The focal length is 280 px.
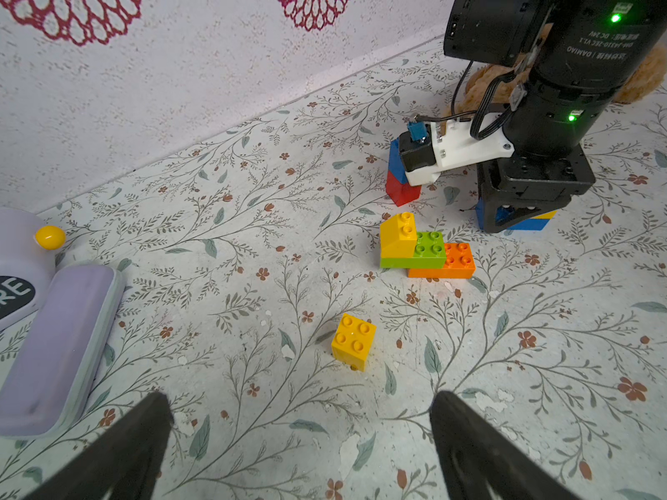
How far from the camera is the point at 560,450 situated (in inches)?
9.22

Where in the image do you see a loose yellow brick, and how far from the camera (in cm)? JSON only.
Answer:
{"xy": [354, 339], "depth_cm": 25.0}

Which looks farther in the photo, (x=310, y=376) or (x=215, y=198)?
(x=215, y=198)

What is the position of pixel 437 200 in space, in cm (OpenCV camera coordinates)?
(13.2, -6.1, 37.9)

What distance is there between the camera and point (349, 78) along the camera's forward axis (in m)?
0.565

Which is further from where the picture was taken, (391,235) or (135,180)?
(135,180)

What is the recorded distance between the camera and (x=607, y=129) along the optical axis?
422mm

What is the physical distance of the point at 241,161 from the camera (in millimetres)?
457

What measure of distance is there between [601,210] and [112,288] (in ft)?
1.891

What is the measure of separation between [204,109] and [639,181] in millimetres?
642

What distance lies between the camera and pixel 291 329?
29.9 cm

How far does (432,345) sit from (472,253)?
0.115 meters

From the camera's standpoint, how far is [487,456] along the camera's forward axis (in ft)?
0.238

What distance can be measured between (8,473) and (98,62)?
19.10 inches

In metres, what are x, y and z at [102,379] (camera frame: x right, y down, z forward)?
(-0.251, 0.132, 0.283)

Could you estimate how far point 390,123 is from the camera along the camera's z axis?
1.559 feet

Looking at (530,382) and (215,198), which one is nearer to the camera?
(530,382)

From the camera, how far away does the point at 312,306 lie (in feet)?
1.025
